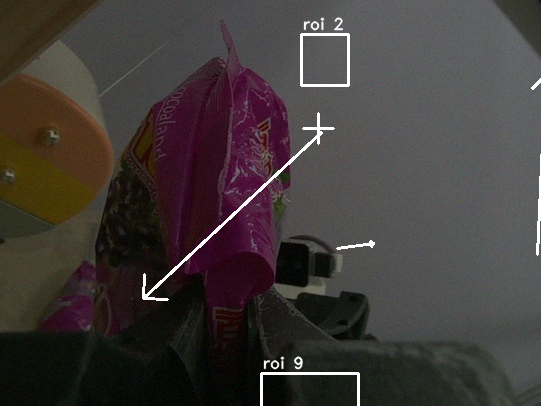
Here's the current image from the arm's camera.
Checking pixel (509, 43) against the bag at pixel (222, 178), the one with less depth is the bag at pixel (222, 178).
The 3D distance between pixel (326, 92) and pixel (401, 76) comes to 150 millimeters.
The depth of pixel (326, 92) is 760 millimeters.
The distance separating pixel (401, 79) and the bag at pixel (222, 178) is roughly 738 millimeters.
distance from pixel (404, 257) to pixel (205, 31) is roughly 645 millimeters
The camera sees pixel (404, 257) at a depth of 731 millimeters.
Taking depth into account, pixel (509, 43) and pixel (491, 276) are 447 millimeters apart.
